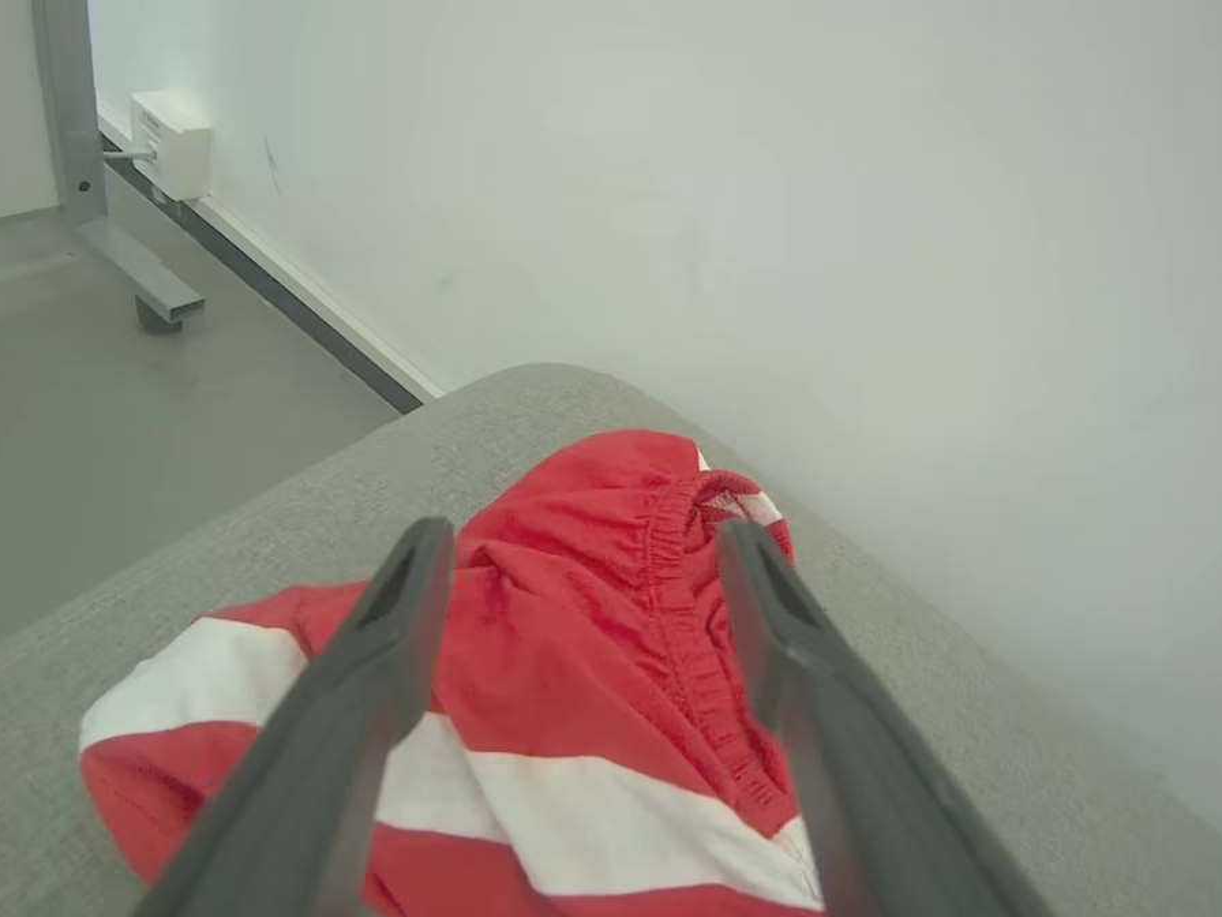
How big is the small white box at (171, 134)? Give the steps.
Physical size ≈ 11.1 cm
Endpoints: (171, 92), (171, 197)
Apparent size = 197 − 92 = 105 px
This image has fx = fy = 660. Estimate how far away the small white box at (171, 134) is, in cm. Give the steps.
Depth = focal length × physical size / apparent size = 660 × 11.1 / 105 = 69.8 cm
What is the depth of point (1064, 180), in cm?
36.9
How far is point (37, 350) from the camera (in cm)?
65.6
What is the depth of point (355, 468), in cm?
30.6
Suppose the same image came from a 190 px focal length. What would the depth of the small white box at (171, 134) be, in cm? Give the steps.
Depth = focal length × physical size / apparent size = 190 × 11.1 / 105 = 20.1 cm
